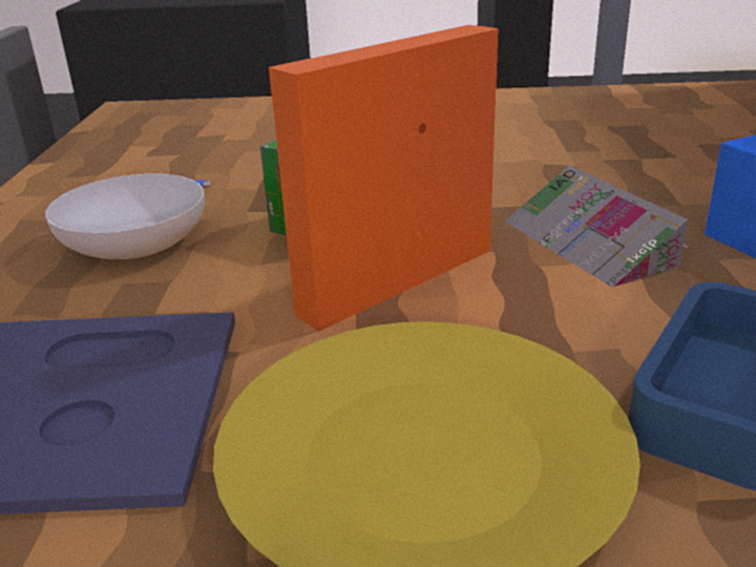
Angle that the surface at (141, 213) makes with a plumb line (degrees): 56°
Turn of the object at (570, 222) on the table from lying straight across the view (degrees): 64°
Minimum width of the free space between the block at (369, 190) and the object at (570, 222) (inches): 1.7 inches
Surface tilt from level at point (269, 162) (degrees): 90°
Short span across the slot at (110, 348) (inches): 1.6 inches
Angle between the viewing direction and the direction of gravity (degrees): 61°
